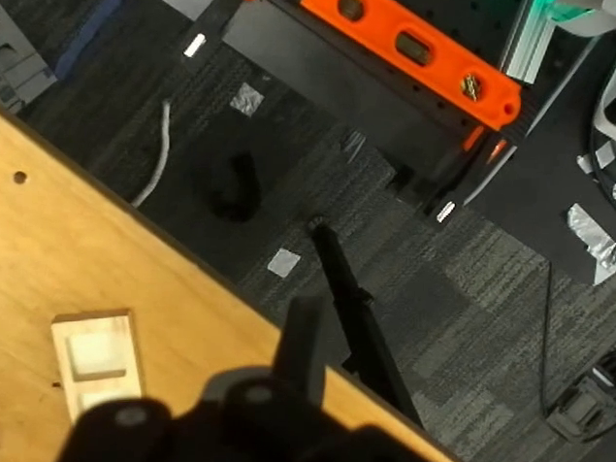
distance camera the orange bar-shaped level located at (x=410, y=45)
about 1.8 ft
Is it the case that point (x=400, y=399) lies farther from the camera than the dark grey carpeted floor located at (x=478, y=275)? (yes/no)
no
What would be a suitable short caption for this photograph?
Overhead view of a workspace and carpeted floor
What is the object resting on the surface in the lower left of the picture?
It is a small, light wooden piece with rectangular recesses.
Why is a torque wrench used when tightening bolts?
It allows a bolt to be tightened to a specified torque, which helps to prevent over-tightening or under-tightening.
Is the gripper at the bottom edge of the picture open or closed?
This cannot be determined with certainty, as the dark gripper parts are blurred and only partly in view.
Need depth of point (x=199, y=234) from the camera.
about 4.9 ft
